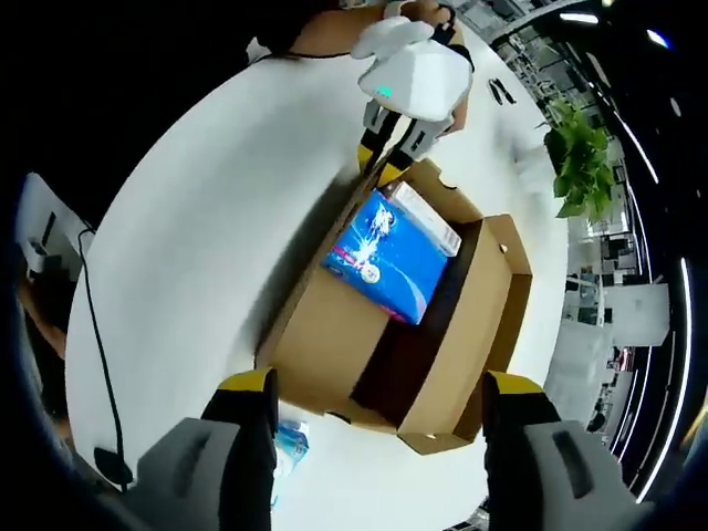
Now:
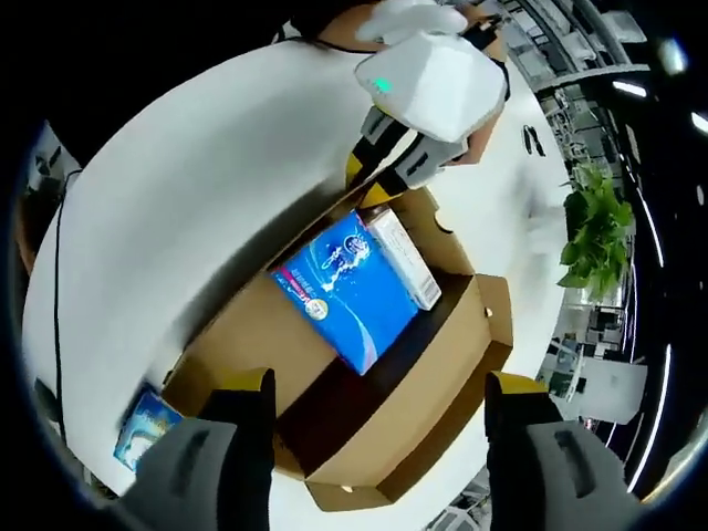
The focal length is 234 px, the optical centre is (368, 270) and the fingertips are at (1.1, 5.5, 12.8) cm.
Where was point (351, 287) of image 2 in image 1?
[392, 249]
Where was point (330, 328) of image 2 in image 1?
[384, 288]
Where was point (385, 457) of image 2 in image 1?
[452, 400]
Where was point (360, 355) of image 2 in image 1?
[413, 306]
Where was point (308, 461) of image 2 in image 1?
[393, 415]
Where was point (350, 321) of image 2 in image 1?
[398, 278]
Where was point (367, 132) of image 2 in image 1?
[370, 124]
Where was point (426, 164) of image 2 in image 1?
[424, 139]
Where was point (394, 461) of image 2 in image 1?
[460, 404]
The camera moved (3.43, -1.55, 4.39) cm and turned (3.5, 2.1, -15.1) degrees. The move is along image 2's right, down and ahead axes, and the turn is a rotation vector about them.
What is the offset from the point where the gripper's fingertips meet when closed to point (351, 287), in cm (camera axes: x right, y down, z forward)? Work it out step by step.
Same point in image 1: (392, 249)
Lens distortion: small
With the camera's turn undone = (392, 249) rotated by (-3.5, -2.1, 15.1) degrees = (386, 269)
Disparity in x = 386 - 351 = 35 px
Pixels from centre = 386 - 368 = 18 px
Depth = (focal length * move right - pixels from centre * move ahead) / disparity = (234 * 3.43 - 18 * 4.39) / 35 = (802.62 - 79.02) / 35 = 723.6 / 35 = 20.7 cm
Right of the camera = (x - centre x) * depth / focal length = (351 - 368) * 20.7 / 234 = -1.5 cm
Down from the camera = (y - centre y) * depth / focal length = (287 - 270) * 20.7 / 234 = 1.5 cm
Offset = (right, down, depth) - fingertips = (-1.5, 1.5, 20.7) - (1.1, 5.5, 12.8) = (-2.6, -4.0, 7.9) cm
Is that point where the fingertips would close? no
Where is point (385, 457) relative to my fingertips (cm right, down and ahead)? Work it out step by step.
Same point in image 1: (452, 400)
Lens distortion: too large to triangulate
Estimated depth ≈ 21.8 cm
Right of the camera ≈ 2.1 cm
Down from the camera ≈ 22.9 cm
Offset = (right, down, depth) - fingertips = (2.1, 22.9, 21.8) - (1.1, 5.5, 12.8) = (1.0, 17.4, 9.0) cm
Is that point where the fingertips would close? no
